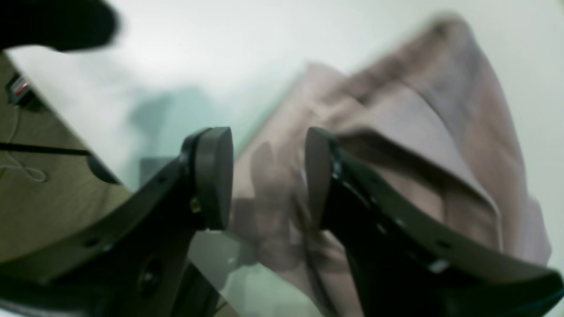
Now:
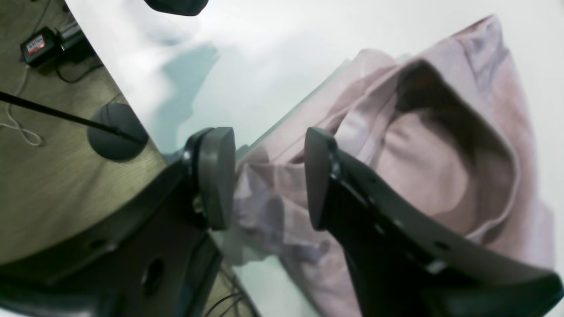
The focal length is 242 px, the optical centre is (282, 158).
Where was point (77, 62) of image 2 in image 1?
hidden
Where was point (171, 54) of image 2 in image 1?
[121, 96]
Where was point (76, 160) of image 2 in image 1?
[82, 189]
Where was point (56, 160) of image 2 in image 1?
[62, 191]
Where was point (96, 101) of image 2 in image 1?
hidden
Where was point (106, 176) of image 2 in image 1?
[113, 200]
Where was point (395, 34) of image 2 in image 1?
[337, 36]
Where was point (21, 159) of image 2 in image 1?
[30, 196]
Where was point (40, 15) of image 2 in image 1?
hidden
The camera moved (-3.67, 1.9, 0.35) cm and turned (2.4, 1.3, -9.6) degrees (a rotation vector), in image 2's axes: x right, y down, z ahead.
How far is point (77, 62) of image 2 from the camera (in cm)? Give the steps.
Match in image 1: hidden, so can't triangulate
Depth ≈ 111.5 cm
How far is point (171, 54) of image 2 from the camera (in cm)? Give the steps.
Match in image 1: (121, 96)
Lens distortion: small
With the camera's turn undone = (121, 96) rotated by (-2.4, -1.3, 9.6) degrees = (127, 79)
Shift in x = 127 − 171 = -44 px
Pixels from centre = 127 − 282 = -155 px
Depth = (focal length × move right − pixels from centre × move ahead) / shift = (242 × (-3.67) − (-155) × 0.35) / (-44) = (-888.14 − (-54.25)) / (-44) = -833.89 / (-44) = 19.0 cm
